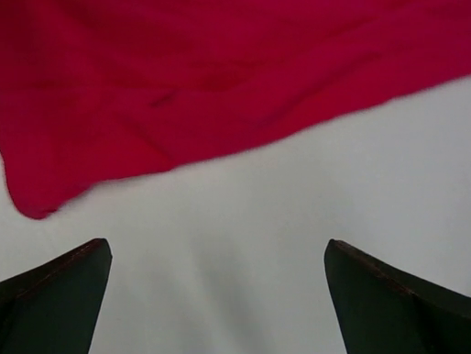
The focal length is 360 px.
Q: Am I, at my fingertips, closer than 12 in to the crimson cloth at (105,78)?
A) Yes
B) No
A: A) Yes
